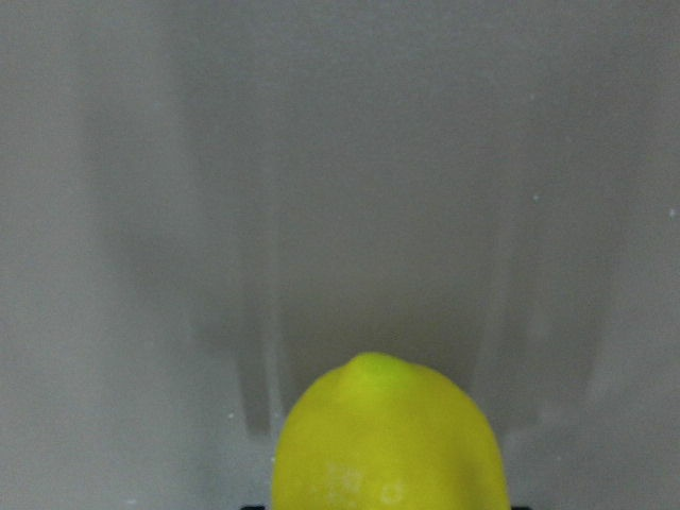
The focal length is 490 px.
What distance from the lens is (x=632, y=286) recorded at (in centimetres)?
14.1

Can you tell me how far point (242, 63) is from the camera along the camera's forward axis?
124mm

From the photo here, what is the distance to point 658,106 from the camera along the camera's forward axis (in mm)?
125

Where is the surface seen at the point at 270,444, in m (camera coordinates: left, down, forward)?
(0.024, 0.064, 0.163)

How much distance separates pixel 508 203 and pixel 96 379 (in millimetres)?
137

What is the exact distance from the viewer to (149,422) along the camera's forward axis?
0.529 ft

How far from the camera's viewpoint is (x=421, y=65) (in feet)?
0.403

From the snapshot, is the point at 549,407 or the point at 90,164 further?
the point at 549,407

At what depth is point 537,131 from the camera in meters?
0.127

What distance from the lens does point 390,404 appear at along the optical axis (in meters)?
0.114

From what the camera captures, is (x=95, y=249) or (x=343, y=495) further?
(x=95, y=249)

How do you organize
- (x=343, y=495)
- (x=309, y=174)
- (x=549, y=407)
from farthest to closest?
(x=549, y=407) → (x=309, y=174) → (x=343, y=495)

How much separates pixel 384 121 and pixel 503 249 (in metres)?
0.049

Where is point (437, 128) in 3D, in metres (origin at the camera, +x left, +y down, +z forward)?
(-0.025, -0.033, 0.128)

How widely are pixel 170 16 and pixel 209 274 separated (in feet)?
0.224

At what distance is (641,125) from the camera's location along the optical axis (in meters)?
0.126

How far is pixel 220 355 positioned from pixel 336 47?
95 mm

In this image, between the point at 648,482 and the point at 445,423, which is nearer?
the point at 445,423

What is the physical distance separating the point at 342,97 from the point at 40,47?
77mm

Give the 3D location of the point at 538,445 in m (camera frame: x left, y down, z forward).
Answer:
(-0.064, 0.063, 0.160)

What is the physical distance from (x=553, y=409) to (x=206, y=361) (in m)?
0.110

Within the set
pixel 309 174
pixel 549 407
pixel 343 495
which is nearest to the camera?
pixel 343 495

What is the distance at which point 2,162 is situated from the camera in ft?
0.437
